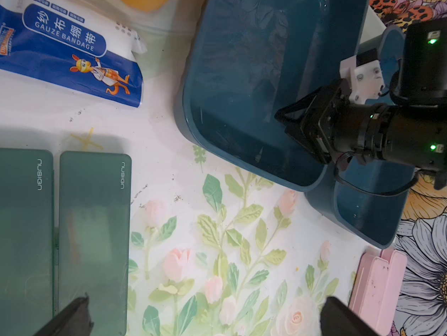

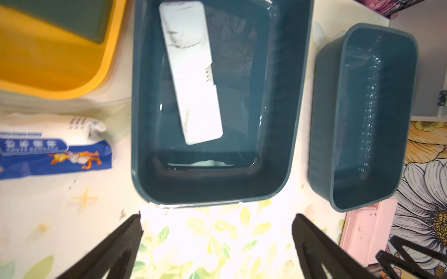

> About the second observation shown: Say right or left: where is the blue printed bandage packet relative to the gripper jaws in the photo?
Left
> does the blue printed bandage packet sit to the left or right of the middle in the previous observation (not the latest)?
Left
